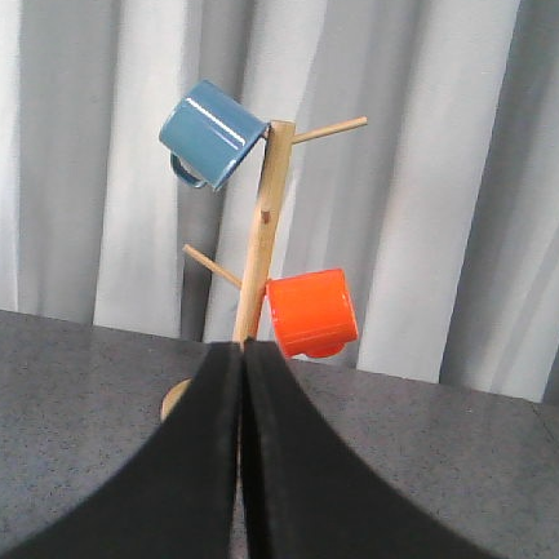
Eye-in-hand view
1. 20cm of clearance, enough for the cup seen at (x=208, y=132)? Yes or no?
Yes.
2. I'd like the distance from the camera to the cup seen at (x=208, y=132).
50.6cm.
